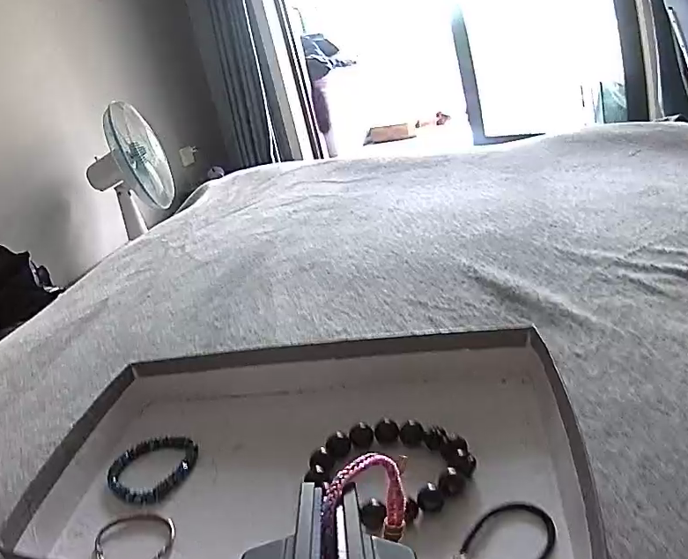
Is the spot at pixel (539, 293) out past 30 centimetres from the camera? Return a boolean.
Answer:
True
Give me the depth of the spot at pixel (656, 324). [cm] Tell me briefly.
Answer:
36.0 centimetres or so.
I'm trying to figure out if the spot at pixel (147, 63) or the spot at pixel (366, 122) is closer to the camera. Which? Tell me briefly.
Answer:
Going with the spot at pixel (147, 63).
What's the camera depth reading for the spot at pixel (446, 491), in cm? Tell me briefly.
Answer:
Its depth is about 25.7 centimetres.
